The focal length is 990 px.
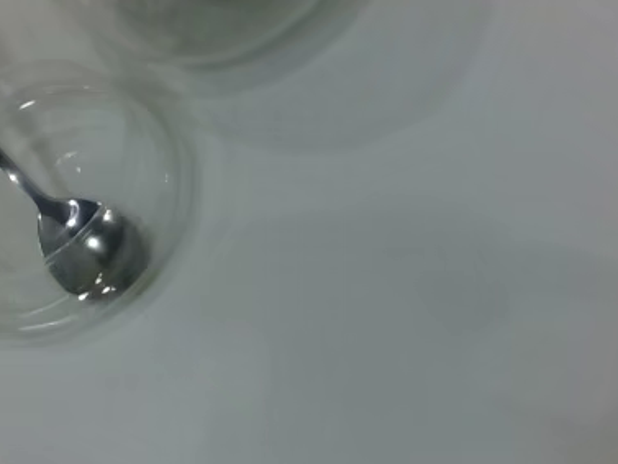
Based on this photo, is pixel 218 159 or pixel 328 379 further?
pixel 218 159

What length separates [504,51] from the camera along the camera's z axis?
0.27 meters

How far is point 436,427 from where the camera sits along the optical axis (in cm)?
22.9

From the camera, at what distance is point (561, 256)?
9.52 inches

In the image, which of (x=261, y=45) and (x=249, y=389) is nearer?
(x=249, y=389)

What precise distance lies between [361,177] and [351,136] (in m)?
0.01

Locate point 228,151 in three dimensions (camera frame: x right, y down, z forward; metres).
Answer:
(-0.023, -0.023, 0.281)

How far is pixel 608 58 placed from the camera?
0.26 meters

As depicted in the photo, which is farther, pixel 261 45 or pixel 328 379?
pixel 261 45

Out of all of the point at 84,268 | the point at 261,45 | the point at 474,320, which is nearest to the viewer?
the point at 474,320

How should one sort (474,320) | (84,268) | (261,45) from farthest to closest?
(261,45) → (84,268) → (474,320)

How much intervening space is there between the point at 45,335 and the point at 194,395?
4.9 centimetres

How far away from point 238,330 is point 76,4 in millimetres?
134

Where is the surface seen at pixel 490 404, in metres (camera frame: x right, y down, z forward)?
(0.041, 0.039, 0.229)

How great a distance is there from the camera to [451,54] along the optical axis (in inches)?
10.93

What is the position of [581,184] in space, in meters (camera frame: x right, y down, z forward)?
(0.066, -0.011, 0.249)

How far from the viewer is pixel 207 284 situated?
262mm

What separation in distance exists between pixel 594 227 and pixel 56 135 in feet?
0.52

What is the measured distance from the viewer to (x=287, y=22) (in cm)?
29.8

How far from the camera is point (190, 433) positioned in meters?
0.24

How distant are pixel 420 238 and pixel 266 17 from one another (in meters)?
0.09

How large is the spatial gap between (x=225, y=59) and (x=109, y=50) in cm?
4.0

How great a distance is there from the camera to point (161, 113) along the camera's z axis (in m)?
0.29
